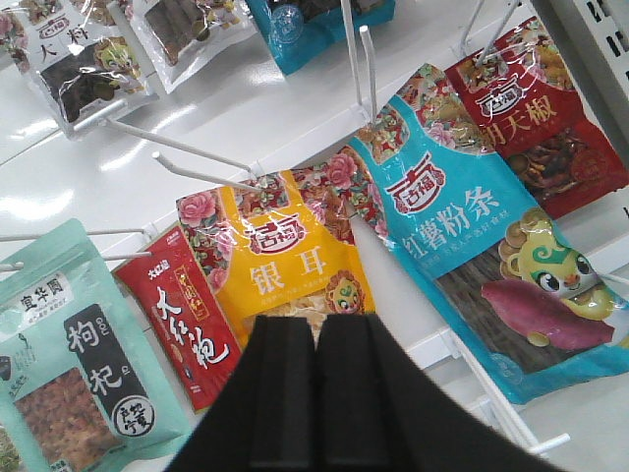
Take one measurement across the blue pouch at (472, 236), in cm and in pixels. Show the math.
Real size: about 35.0 cm
Edge pixels: (377, 117), (588, 380)
Size in the image = sqrt((588 - 377)^2 + (380 - 117)^2) = 337 px
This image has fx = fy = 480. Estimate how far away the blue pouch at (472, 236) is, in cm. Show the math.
Distance = focal length * real size / size in the image = 480 * 35.0 / 337 = 49.9 cm
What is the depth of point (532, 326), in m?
0.497
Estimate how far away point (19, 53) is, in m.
0.604
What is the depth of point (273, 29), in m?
0.579
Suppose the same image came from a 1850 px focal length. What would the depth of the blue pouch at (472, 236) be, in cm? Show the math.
Distance = focal length * real size / size in the image = 1850 * 35.0 / 337 = 192.1 cm
